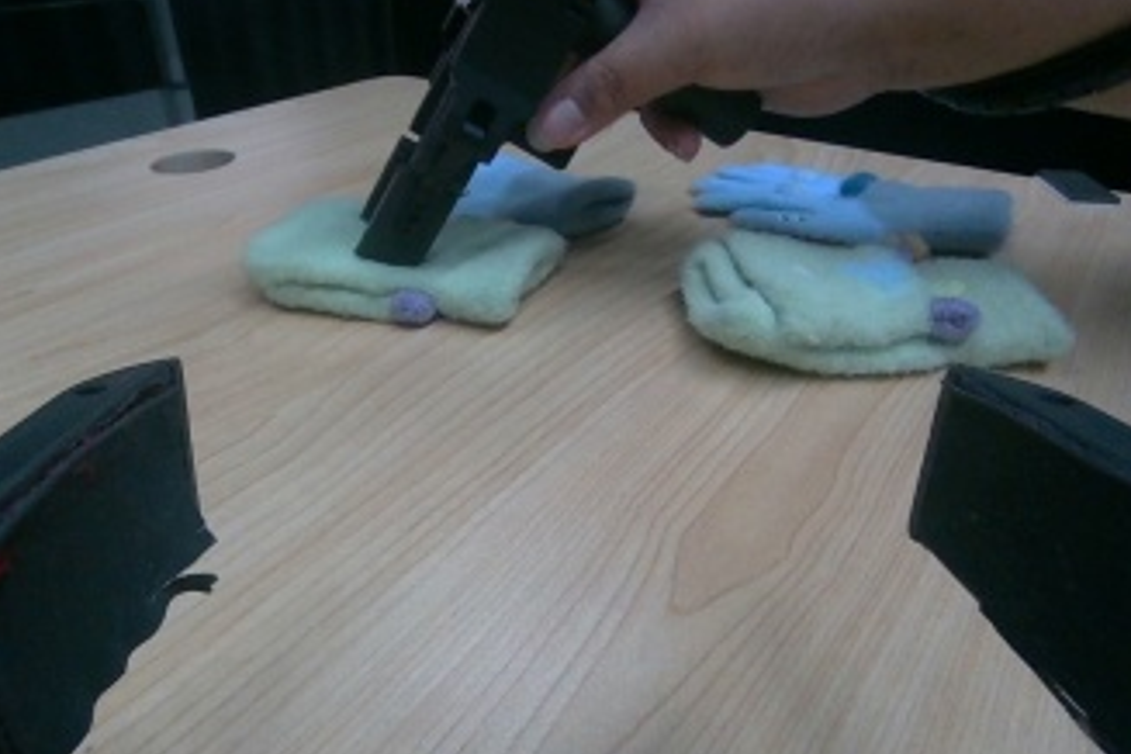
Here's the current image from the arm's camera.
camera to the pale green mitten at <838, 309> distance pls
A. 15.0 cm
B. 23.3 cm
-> B.
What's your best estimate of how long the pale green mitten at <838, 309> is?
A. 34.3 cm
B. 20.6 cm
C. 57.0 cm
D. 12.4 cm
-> D.
